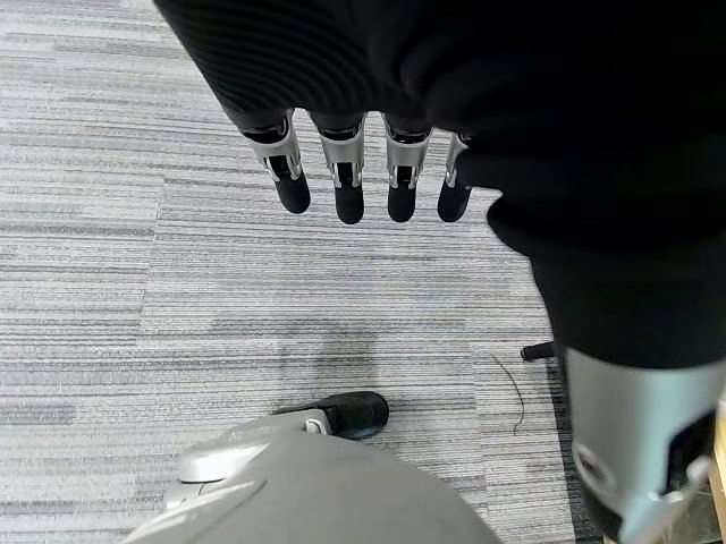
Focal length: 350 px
which is deeper the point at (x=100, y=101) or the point at (x=407, y=169) point at (x=100, y=101)
which is deeper the point at (x=648, y=524) or the point at (x=47, y=200) point at (x=47, y=200)
which is deeper the point at (x=405, y=126) or the point at (x=155, y=223) point at (x=155, y=223)
Using depth, how far is the point at (x=47, y=200) from the point at (x=155, y=223) (cm)? Leave out the unit. 17.5
